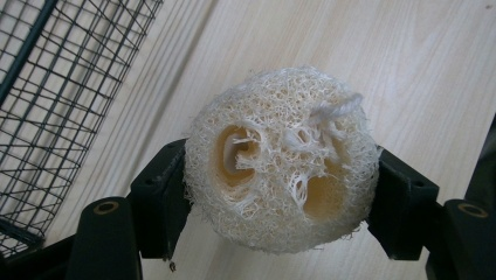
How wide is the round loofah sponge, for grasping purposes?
5.0 cm.
